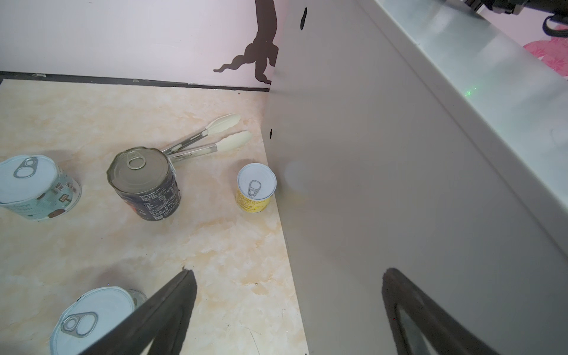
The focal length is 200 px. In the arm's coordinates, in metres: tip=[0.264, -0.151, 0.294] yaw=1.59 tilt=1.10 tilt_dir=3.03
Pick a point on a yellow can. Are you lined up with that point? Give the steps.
Yellow can: at (255, 178)
Where the gripper would land if lowered straight down: (241, 310)
Offset right in the image ~ -0.002 m
Offset up in the image ~ 0.193 m
Image right, in the arm's axes = (cos(yaw), sin(yaw)) = (cos(1.59), sin(1.59)) = (-0.019, 1.000)
Image up, in the arm's axes = (-sin(yaw), cos(yaw)) = (-1.000, -0.019)
Move = offset right * image right + offset up * image up = -0.002 * (-0.019, 1.000) + 0.193 * (-1.000, -0.019) = (-0.193, -0.006) m
Target = tip + move = (0.264, -0.151) + (-0.193, -0.006) = (0.071, -0.157) m
Length of the move = sqrt((-0.193)**2 + (-0.006)**2) = 0.193 m
Lined up (within 0.02 m)? 0.193 >= 0.02, so no
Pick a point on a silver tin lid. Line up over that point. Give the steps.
Silver tin lid: at (139, 169)
Where the gripper would land if lowered straight down: (241, 310)
Offset right in the image ~ -0.170 m
Offset up in the image ~ 0.151 m
Image right, in the arm's axes = (cos(yaw), sin(yaw)) = (cos(1.59), sin(1.59)) = (-0.019, 1.000)
Image up, in the arm's axes = (-sin(yaw), cos(yaw)) = (-1.000, -0.019)
Move = offset right * image right + offset up * image up = -0.170 * (-0.019, 1.000) + 0.151 * (-1.000, -0.019) = (-0.148, -0.173) m
Target = tip + move = (0.264, -0.151) + (-0.148, -0.173) = (0.116, -0.324) m
Length of the move = sqrt((-0.148)**2 + (-0.173)**2) = 0.228 m
Lined up already (within 0.02 m)? 0.228 >= 0.02, so no
